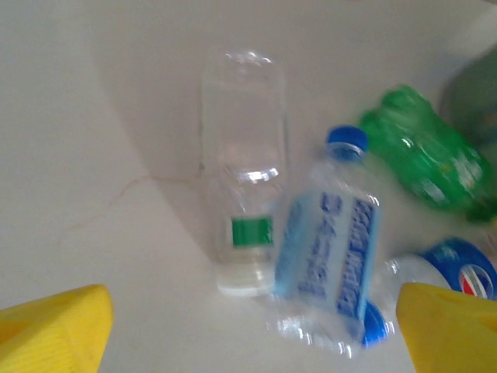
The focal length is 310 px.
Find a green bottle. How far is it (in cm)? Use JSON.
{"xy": [432, 159], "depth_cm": 24.7}
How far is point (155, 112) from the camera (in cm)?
23.9
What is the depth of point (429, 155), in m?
0.247
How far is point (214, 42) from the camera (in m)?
0.272
